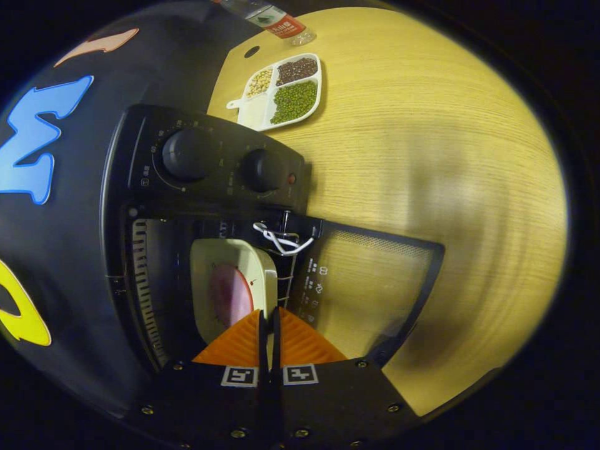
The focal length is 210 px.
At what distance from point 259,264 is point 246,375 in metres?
0.089

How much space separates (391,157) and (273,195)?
0.125m

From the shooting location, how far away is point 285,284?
0.608 feet

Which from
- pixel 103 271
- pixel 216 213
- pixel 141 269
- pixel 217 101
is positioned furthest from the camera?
pixel 217 101

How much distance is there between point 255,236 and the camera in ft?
0.590

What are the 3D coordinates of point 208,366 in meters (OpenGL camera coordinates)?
(-0.034, -0.067, -0.056)

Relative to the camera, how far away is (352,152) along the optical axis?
0.643ft

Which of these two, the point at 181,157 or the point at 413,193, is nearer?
the point at 181,157

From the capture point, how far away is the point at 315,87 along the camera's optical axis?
0.197 metres

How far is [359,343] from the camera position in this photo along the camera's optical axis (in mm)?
186

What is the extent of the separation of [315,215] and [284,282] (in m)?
0.093

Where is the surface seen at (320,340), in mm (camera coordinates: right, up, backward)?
(15, -73, -95)

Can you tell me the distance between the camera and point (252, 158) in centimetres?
14.4

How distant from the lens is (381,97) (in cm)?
16.5

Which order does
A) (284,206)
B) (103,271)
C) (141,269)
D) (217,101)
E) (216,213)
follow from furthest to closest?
1. (217,101)
2. (284,206)
3. (216,213)
4. (141,269)
5. (103,271)

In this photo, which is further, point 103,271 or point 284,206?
point 284,206

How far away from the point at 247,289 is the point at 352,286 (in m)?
0.110

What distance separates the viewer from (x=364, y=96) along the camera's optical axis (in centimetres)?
17.6

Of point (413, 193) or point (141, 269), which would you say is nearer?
point (141, 269)

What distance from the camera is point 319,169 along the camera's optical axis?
22.2cm

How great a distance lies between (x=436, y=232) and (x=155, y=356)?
0.287 m

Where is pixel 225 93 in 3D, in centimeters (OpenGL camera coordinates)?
(-14.9, 34.0, -33.2)

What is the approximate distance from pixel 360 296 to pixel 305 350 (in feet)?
0.405
